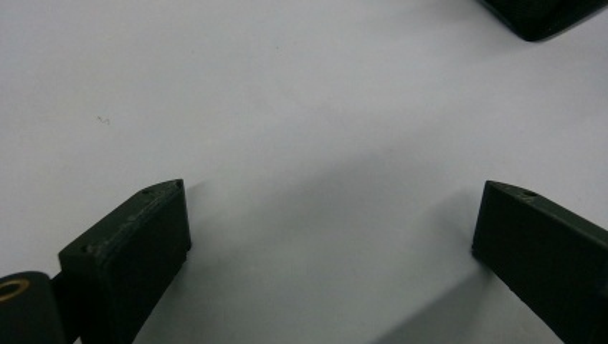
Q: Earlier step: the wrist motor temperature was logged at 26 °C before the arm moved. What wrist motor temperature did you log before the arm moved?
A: The wrist motor temperature was logged at 26 °C.
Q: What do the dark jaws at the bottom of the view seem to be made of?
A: Dark plastic or rubber
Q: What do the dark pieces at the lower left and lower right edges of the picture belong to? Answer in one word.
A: Gripper
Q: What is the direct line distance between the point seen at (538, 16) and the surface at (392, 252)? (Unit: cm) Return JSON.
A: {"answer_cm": 12.4}
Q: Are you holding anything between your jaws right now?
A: No, nothing is held.
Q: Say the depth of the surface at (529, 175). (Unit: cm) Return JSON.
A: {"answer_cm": 11.3}
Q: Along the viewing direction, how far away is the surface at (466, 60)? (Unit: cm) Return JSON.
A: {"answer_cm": 13.8}
